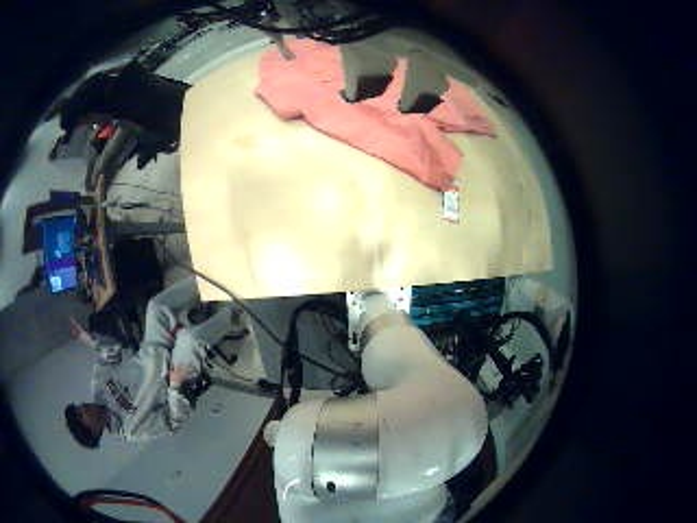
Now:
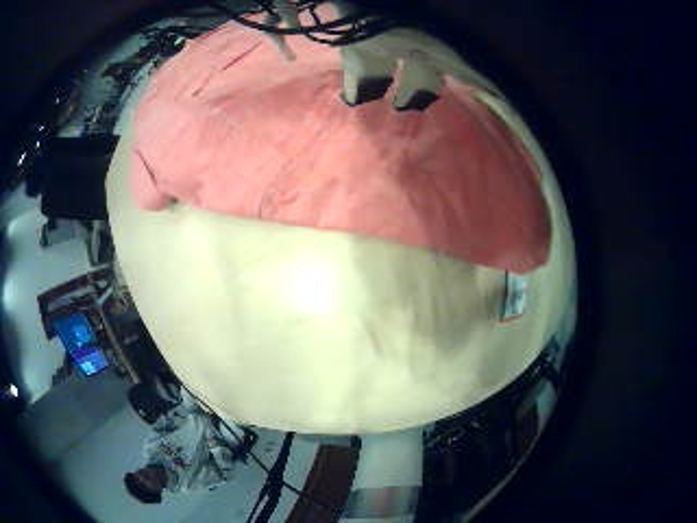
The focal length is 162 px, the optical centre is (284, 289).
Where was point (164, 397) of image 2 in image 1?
[124, 334]
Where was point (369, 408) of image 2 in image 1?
[371, 253]
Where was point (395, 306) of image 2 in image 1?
[389, 188]
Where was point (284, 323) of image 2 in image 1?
[338, 186]
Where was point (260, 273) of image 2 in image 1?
[334, 161]
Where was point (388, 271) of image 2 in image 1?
[387, 174]
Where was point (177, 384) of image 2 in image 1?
[138, 324]
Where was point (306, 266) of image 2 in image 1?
[357, 164]
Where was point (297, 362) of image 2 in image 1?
[337, 210]
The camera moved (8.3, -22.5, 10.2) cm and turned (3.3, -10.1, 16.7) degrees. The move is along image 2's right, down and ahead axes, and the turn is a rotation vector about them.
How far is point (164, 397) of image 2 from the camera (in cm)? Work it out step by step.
Match in image 1: (124, 334)
Lens distortion: too large to triangulate
Depth ≈ 129.9 cm
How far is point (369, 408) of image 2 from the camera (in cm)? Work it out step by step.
Match in image 1: (371, 253)
Lens distortion: too large to triangulate
Depth ≈ 13.7 cm
